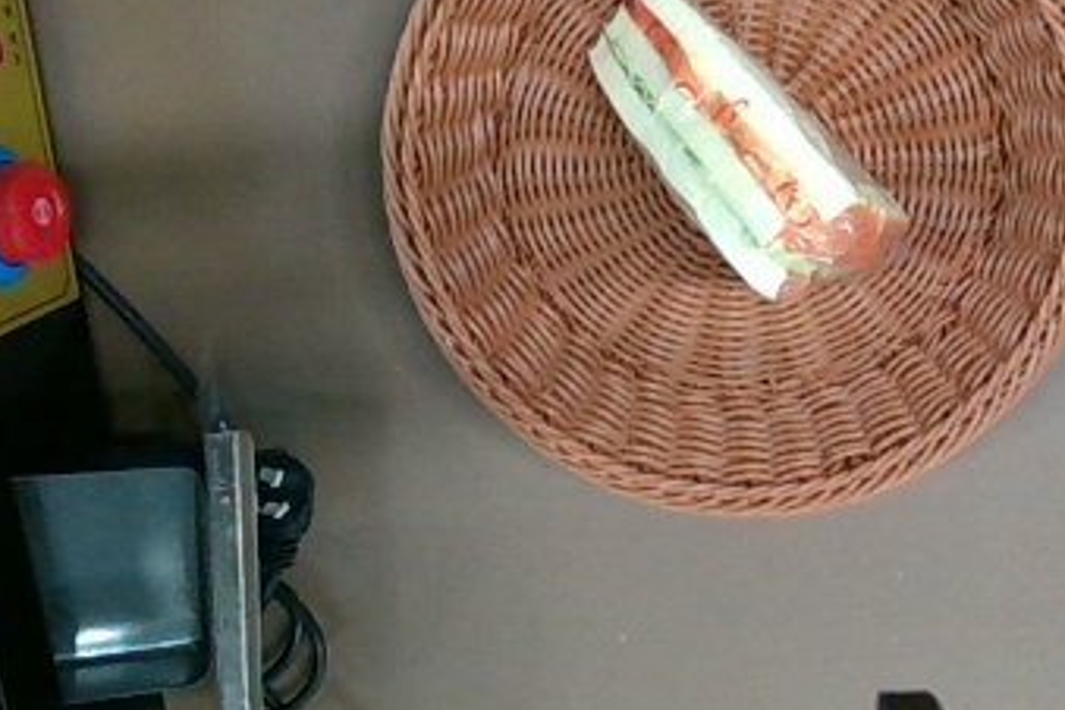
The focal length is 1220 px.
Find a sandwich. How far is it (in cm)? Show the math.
Location: (736, 133)
Opposite edges: (676, 197), (784, 92)
Span in pixels = √((784 - 676)² + (197 - 92)²) = 151 px
Physical span ≈ 5.4 cm
Distance from the camera = focal length · physical span / span in pixels = 1220 · 5.4 / 151 = 43.6 cm
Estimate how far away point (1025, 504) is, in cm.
57.7
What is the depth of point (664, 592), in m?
0.60
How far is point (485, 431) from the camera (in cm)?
58.0
